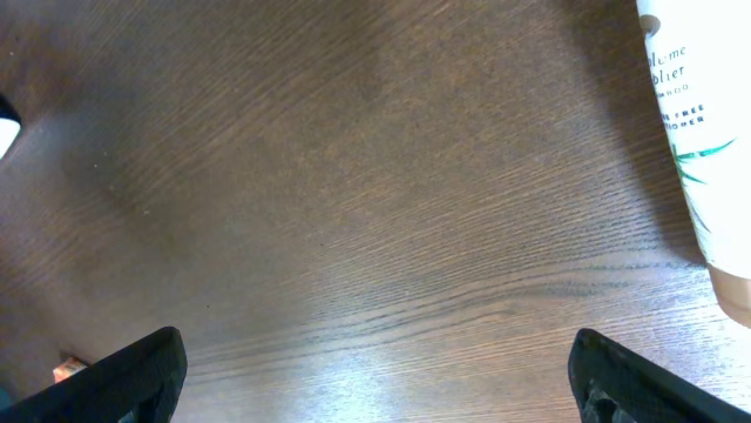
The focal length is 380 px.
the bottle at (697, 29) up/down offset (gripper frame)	up: 7.3 cm
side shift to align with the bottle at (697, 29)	right: 10.3 cm
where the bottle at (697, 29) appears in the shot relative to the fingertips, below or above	above
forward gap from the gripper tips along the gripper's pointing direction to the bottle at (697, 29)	6.1 cm
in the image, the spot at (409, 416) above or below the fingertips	below
